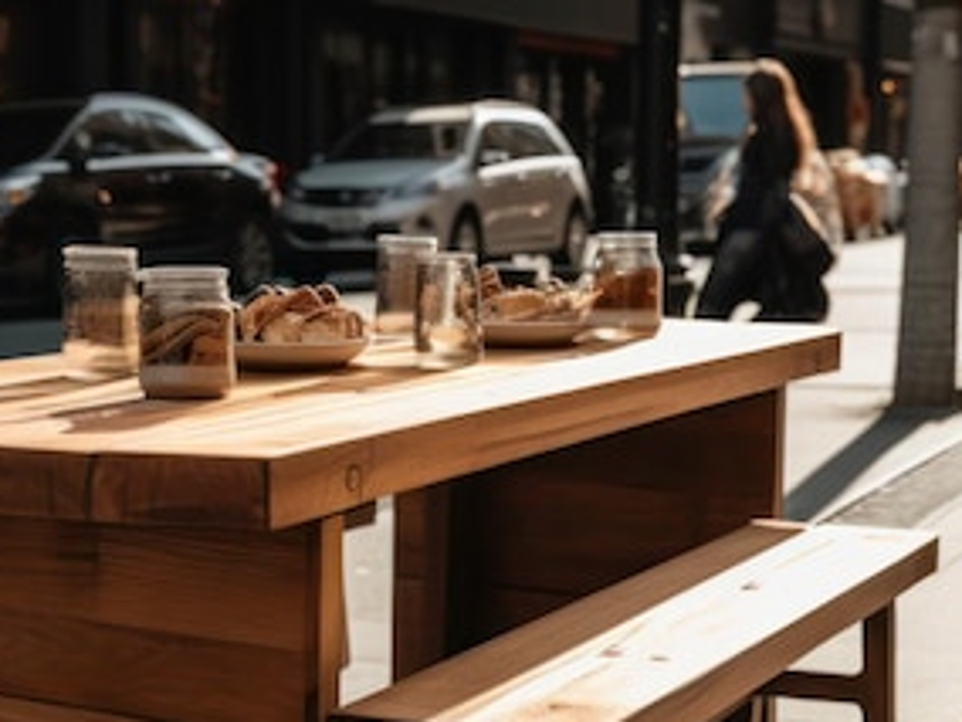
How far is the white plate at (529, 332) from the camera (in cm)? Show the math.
Edge pixels: (482, 332), (587, 330)
Physical size ≈ 20.3 cm
Apparent size = √((587 - 482)² + (332 - 330)²) = 105 px
Focal length ≈ 2270 px
Distance from the camera = focal length × physical size / apparent size = 2270 × 20.3 / 105 = 438.9 cm
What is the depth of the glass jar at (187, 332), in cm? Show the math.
Edge pixels: (187, 266), (187, 399)
Physical size ≈ 19.4 cm
Apparent size = 399 - 266 = 133 px
Distance from the camera = focal length × physical size / apparent size = 2270 × 19.4 / 133 = 331.1 cm
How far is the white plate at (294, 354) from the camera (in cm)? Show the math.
Edge pixels: (236, 356), (363, 353)
Physical size ≈ 21.2 cm
Apparent size = √((363 - 236)² + (356 - 353)²) = 127 px
Distance from the camera = focal length × physical size / apparent size = 2270 × 21.2 / 127 = 378.9 cm
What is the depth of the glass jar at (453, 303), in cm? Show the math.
Edge pixels: (448, 252), (448, 368)
Physical size ≈ 20.4 cm
Apparent size = 368 - 252 = 116 px
Distance from the camera = focal length × physical size / apparent size = 2270 × 20.4 / 116 = 399.2 cm
